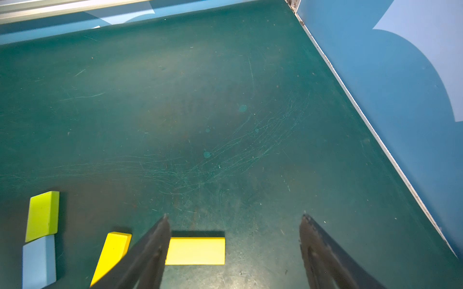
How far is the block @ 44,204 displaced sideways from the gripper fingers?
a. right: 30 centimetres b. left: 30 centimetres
b.
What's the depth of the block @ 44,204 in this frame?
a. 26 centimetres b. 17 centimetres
a.
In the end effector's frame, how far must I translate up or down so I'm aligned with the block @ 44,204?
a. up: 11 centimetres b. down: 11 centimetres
b.
